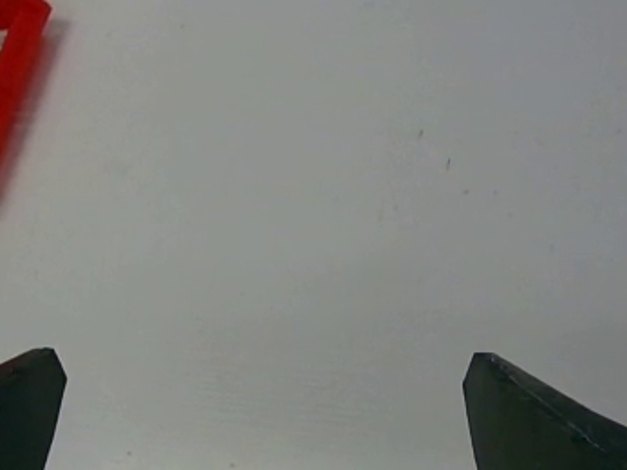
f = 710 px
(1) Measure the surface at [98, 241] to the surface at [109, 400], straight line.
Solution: 5.6 inches
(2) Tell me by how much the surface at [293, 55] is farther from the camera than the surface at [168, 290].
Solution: 3.8 inches
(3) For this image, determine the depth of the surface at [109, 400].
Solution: 19.8 inches
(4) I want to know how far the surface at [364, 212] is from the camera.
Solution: 21.0 inches
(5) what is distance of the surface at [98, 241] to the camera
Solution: 22.9 inches
